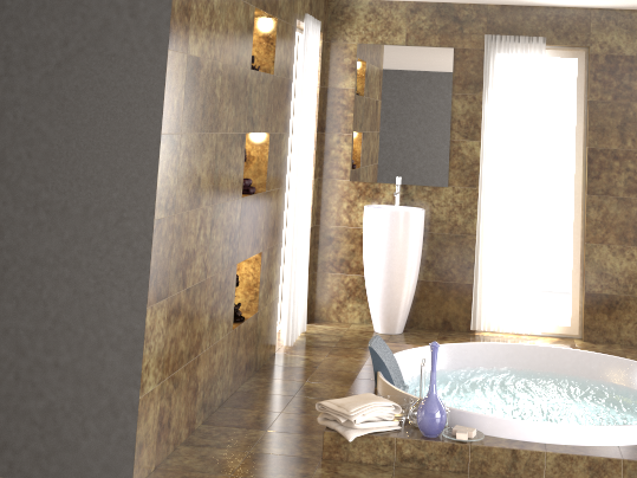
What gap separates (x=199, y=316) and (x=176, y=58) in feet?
4.50

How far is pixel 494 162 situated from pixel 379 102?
1.00 metres

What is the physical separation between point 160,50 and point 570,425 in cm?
252

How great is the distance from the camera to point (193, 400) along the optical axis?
5306mm

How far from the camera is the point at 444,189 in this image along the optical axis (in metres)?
8.01

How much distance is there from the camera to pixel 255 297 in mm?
6501

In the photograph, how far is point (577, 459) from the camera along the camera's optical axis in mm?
4843

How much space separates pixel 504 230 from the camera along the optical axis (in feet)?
26.0

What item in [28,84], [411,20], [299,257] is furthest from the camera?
[411,20]

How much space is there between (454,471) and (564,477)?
483 millimetres

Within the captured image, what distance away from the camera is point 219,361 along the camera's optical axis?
5718 millimetres

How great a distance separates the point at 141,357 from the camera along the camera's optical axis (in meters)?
4.50

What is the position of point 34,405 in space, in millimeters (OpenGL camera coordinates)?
(-1168, -652, -4607)

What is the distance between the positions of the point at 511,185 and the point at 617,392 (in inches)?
84.3

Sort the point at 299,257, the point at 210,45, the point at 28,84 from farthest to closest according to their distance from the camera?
the point at 299,257 > the point at 210,45 > the point at 28,84

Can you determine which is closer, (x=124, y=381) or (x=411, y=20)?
(x=124, y=381)

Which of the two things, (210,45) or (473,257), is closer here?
(210,45)

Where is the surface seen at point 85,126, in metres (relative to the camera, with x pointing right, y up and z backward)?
(-1.00, 0.48, -4.46)

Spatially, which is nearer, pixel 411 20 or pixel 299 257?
pixel 299 257

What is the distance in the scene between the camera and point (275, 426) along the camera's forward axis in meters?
5.51

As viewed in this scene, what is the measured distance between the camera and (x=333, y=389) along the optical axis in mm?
6261

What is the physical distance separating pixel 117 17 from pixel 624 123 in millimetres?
4618

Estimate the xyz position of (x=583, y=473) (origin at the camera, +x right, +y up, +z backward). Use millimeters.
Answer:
(1170, -1001, -4843)
